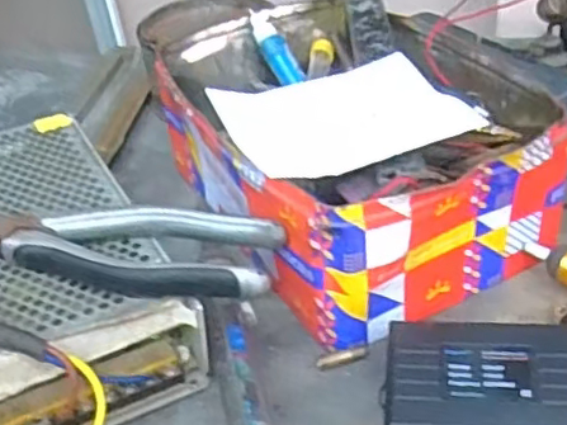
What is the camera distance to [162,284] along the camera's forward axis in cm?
33.1

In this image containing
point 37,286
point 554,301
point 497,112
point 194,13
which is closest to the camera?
point 37,286

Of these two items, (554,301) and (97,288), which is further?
(554,301)

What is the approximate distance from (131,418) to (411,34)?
11.49 inches

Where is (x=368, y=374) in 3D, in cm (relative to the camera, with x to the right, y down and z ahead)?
(4.0, 7.6, 35.6)

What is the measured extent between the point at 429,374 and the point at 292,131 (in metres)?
0.140

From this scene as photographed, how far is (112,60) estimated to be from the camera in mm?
679

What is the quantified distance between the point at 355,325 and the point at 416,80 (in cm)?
14.9

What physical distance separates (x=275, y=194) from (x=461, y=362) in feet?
0.364

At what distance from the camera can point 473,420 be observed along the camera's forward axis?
0.304 meters

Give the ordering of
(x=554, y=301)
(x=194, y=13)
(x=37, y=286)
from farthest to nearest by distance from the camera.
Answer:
(x=194, y=13), (x=554, y=301), (x=37, y=286)

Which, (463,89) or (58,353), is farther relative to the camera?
(463,89)

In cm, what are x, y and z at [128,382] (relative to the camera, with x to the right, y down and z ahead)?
(-6.8, 7.5, 34.2)

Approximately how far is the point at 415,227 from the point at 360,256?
28 mm

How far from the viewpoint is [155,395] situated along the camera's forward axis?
0.349 m

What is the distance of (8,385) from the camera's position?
323mm

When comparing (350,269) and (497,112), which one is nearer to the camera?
(350,269)

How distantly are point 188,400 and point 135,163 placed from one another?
0.761ft

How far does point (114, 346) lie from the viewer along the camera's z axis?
1.118 ft

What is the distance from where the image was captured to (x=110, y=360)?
341mm

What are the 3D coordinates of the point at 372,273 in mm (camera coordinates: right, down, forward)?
(40, 28, 346)

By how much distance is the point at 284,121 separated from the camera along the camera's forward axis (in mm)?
395

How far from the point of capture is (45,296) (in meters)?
0.345
